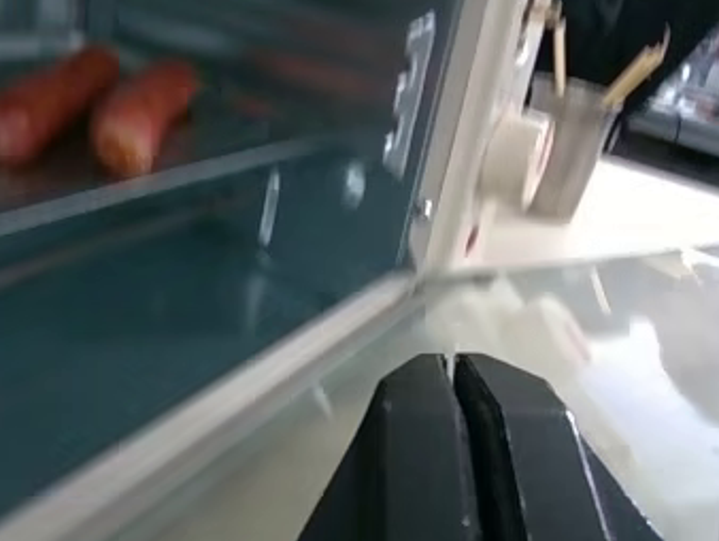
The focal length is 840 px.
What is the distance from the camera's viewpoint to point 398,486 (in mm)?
67

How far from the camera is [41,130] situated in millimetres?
304

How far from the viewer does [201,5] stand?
41.2 cm

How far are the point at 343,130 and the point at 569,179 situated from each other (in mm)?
270

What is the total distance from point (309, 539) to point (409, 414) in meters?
0.015

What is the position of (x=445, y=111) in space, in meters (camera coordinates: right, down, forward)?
(0.037, -0.066, 0.357)

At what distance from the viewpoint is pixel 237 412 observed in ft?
0.841

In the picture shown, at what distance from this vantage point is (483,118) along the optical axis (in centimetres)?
35.6

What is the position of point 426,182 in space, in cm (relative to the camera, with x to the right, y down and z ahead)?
(3.0, -3.8, 37.2)

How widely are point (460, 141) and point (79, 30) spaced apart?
0.700 ft

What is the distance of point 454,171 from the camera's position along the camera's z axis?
1.203 feet

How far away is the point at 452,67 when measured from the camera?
348mm

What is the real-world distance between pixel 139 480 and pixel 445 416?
5.91 inches

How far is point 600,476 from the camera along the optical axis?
0.071 meters

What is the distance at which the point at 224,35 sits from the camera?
407 millimetres

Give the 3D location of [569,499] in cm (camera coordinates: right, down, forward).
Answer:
(1.7, 1.8, 6.5)
